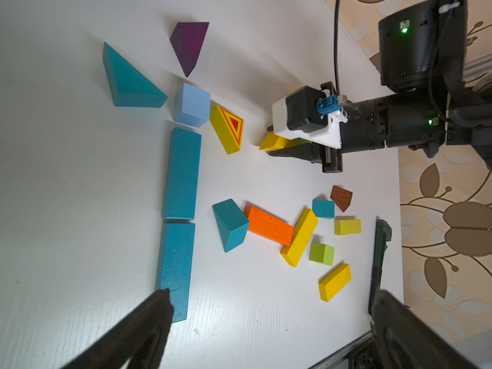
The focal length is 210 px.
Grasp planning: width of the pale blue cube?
about 37 millimetres
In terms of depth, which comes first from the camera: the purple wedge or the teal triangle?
the teal triangle
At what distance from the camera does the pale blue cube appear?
about 213 millimetres
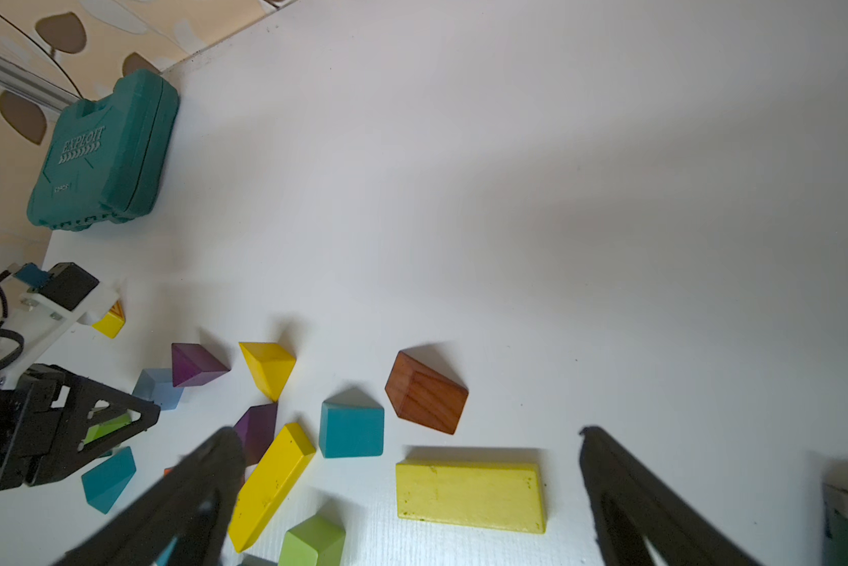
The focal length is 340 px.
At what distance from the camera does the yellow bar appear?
about 203 millimetres
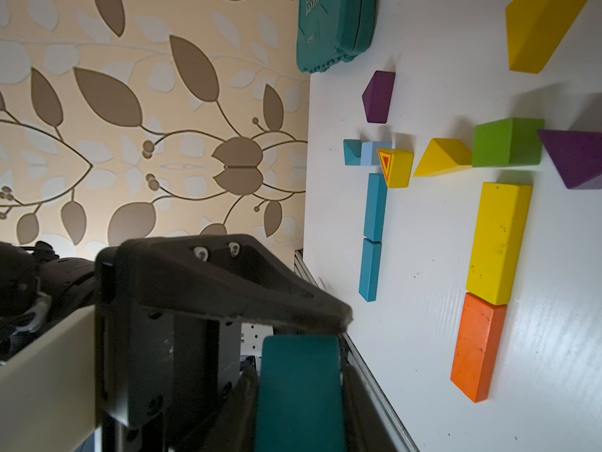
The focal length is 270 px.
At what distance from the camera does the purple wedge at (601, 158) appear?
about 137 millimetres
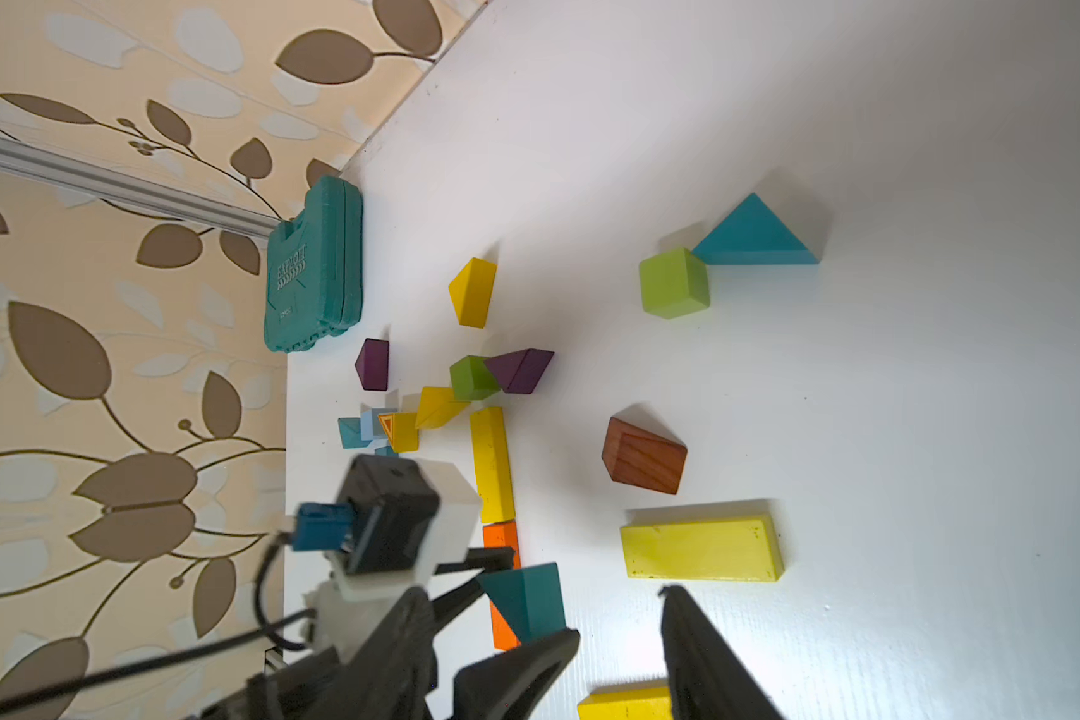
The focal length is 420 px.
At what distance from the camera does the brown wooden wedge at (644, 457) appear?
about 261 millimetres
